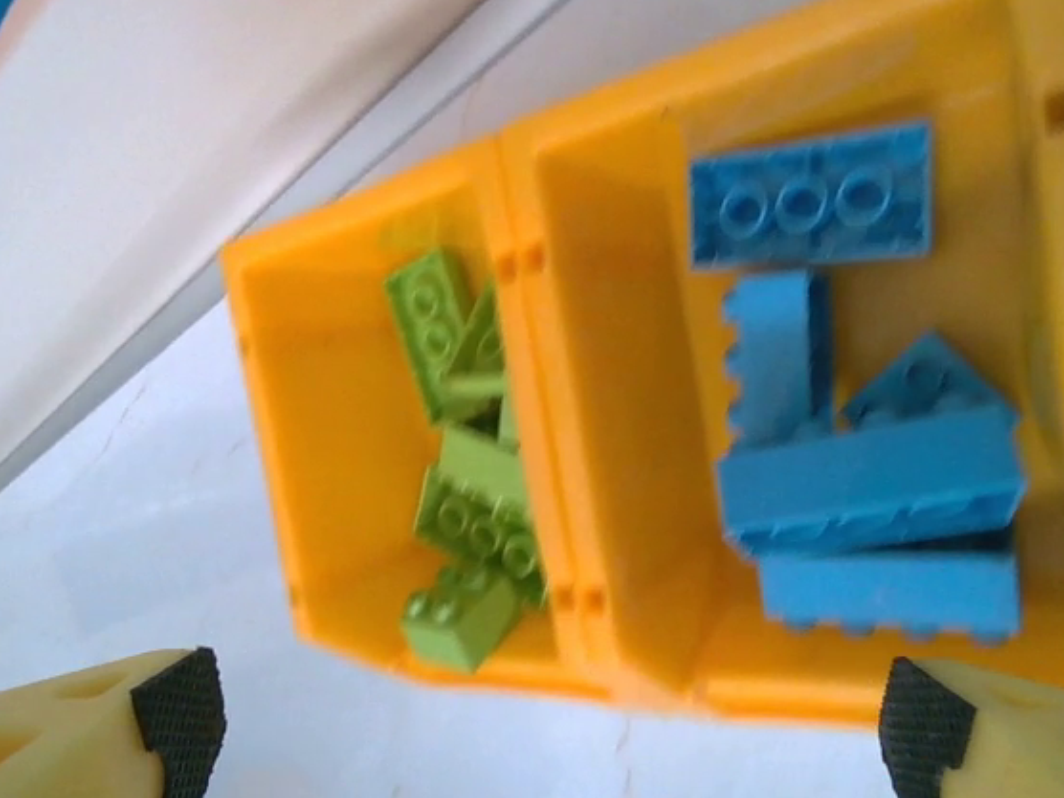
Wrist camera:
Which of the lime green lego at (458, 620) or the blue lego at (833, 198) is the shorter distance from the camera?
the blue lego
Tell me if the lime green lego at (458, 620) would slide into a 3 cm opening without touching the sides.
no
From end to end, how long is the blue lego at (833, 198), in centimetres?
6.3 cm
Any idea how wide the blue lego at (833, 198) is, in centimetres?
3.3 cm
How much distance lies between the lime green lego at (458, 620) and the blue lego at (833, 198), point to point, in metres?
0.177 m
